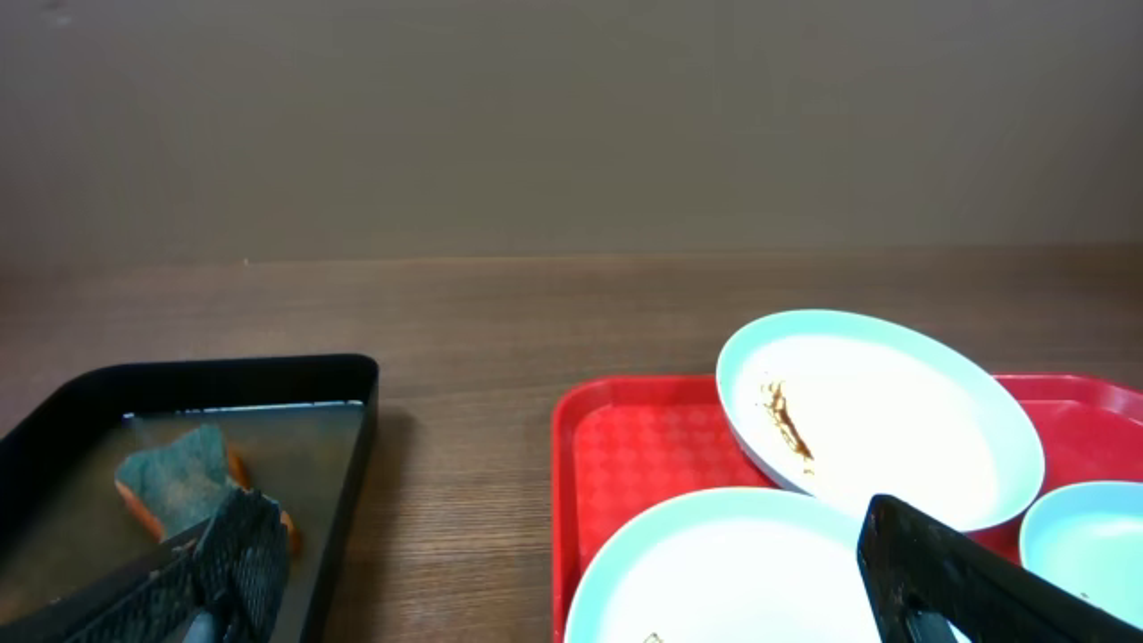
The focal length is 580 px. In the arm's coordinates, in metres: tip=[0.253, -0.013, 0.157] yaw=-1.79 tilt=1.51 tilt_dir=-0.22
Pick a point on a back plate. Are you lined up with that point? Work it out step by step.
Back plate: at (886, 417)
Where the gripper would land if it went straight down: below the picture
Error right in the picture ≈ 0.207 m
Error up in the picture ≈ 0.230 m
Picture right, in the arm's axes = (cos(yaw), sin(yaw)) = (cos(-1.79), sin(-1.79)) = (-0.217, -0.976)
Picture up, in the arm's axes = (-sin(yaw), cos(yaw)) = (0.976, -0.217)
Move = error right · picture right + error up · picture up = 0.207 · (-0.217, -0.976) + 0.230 · (0.976, -0.217) = (0.180, -0.252) m
Goal = tip + move = (0.253, -0.013) + (0.180, -0.252) = (0.433, -0.265) m
Distance to move = √(0.180² + (-0.252)²) = 0.310 m
Lined up (within 0.02 m)? 0.310 ≥ 0.02, so no
